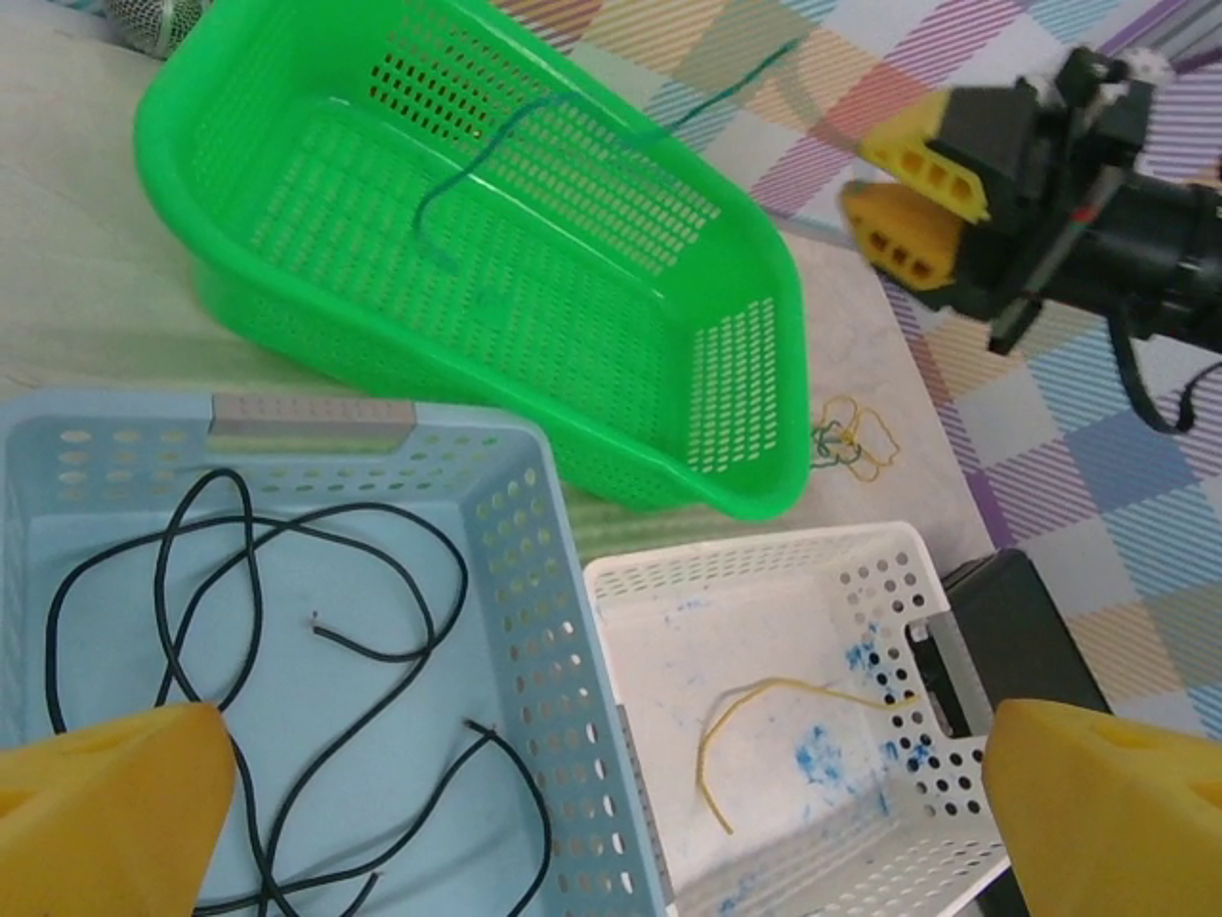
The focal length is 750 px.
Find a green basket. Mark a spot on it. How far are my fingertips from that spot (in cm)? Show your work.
Where the fingertips would meet: pixel (606, 744), depth ≈ 9.3 cm
Green basket: pixel (604, 295), depth ≈ 54.9 cm
Ahead = object depth - fingertip depth = 54.9 - 9.3 = 45.6 cm
Right of the fingertips ≈ 0.2 cm
Down from the fingertips ≈ -15.6 cm
Straight-line distance = sqrt(ahead^2 + right^2 + down^2) = sqrt(45.6^2 + 0.2^2 + (-15.6)^2) = 48.2 cm
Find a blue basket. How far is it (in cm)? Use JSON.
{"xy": [100, 467], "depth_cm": 27.2}
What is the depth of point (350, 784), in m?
0.320
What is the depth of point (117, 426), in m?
0.255
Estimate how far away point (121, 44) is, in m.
0.413
